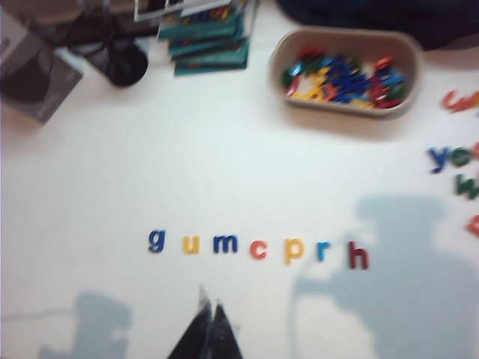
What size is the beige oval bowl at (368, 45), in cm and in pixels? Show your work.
Actual size ≈ 19.0 cm
Edge pixels: (270, 66), (421, 76)
Apparent size = √((421 − 270)² + (76 − 66)²) = 151 px
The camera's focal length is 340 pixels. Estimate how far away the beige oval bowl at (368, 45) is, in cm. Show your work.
Depth = focal length × actual size / apparent size = 340 × 19.0 / 151 = 42.8 cm
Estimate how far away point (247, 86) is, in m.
0.532
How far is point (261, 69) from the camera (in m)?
0.533
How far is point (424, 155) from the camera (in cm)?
42.9
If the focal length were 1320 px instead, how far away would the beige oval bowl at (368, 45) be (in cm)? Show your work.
Depth = focal length × actual size / apparent size = 1320 × 19.0 / 151 = 166.1 cm
